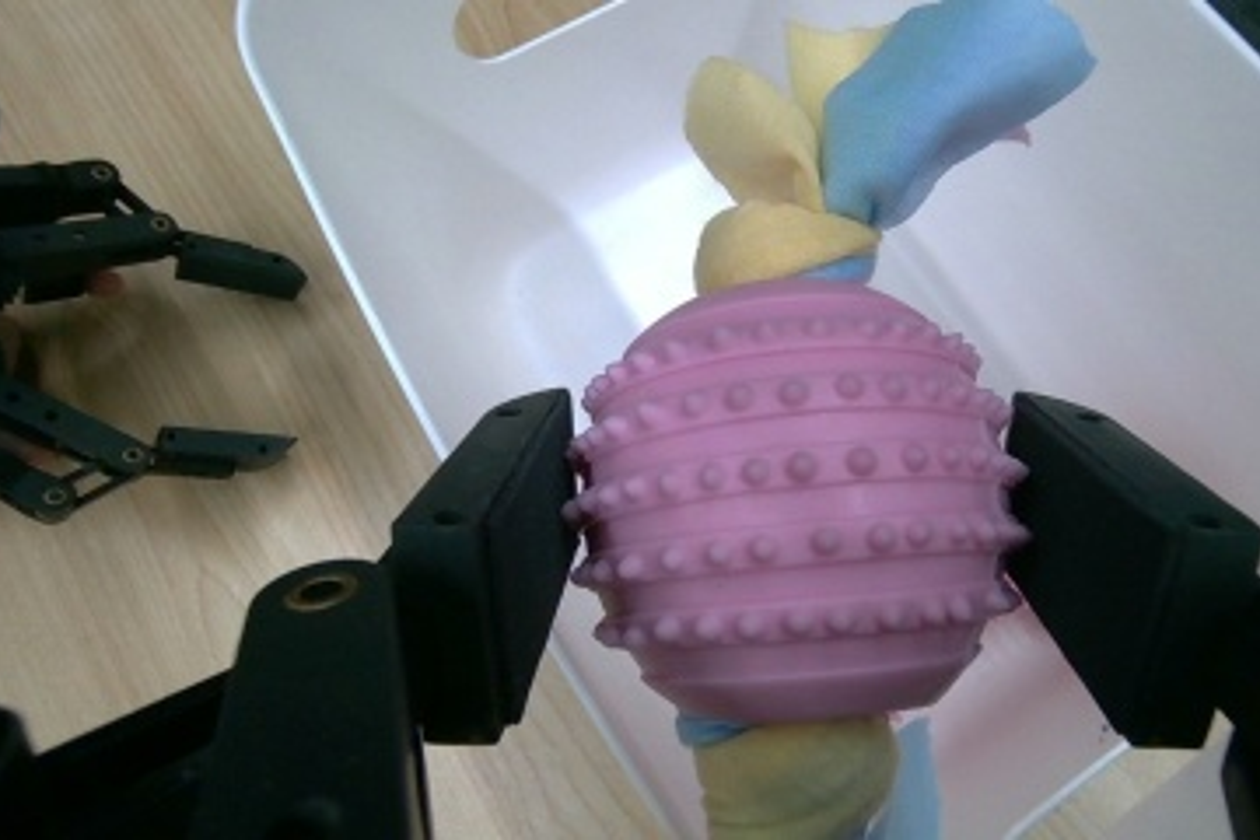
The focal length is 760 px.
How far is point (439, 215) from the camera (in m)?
0.247
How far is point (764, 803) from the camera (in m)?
0.081
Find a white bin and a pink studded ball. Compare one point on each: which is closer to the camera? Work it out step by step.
White bin: at (1184, 271), depth ≈ 19.8 cm
Pink studded ball: at (796, 470), depth ≈ 7.6 cm
Comparison: 7.6 < 19.8
Closer: pink studded ball
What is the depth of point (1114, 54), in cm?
18.4
